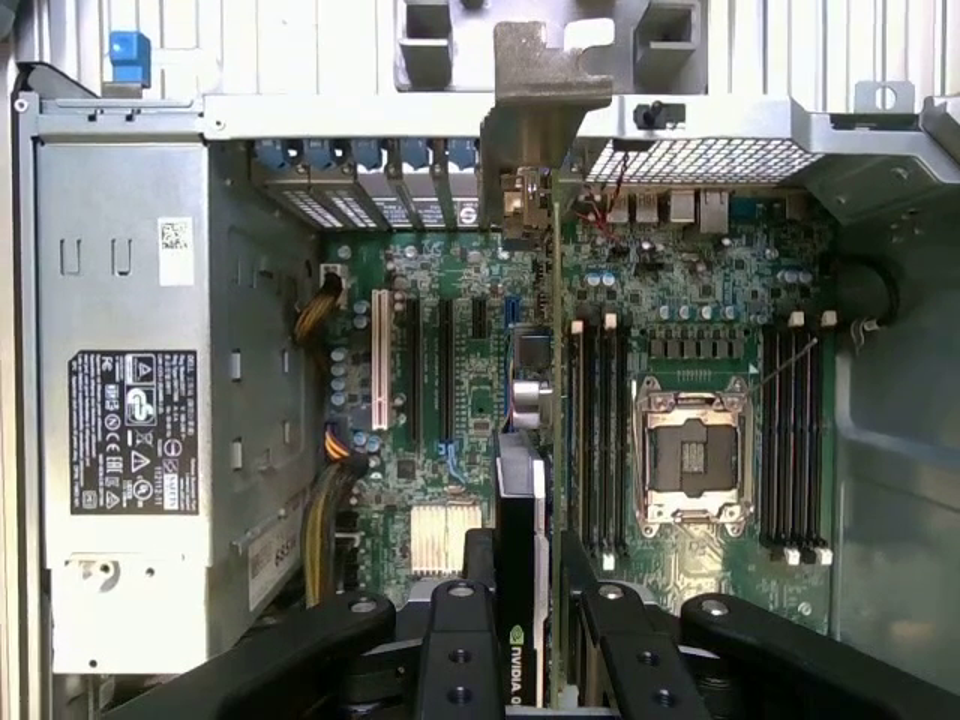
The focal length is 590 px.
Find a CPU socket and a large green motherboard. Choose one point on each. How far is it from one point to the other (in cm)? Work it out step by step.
CPU socket: at (692, 435), depth: about 37.2 cm
Large green motherboard: at (695, 296), depth: about 37.2 cm
Difference across the image: about 8.8 cm
Depth difference = 37.2 - 37.2 = 0.0 cm
Total distance = sqrt(difference across the image^2 + depth difference^2) = sqrt(8.8^2 + 0.0^2) = 8.8 cm
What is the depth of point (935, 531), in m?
0.294
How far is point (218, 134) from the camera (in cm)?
22.1
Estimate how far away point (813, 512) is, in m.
0.372
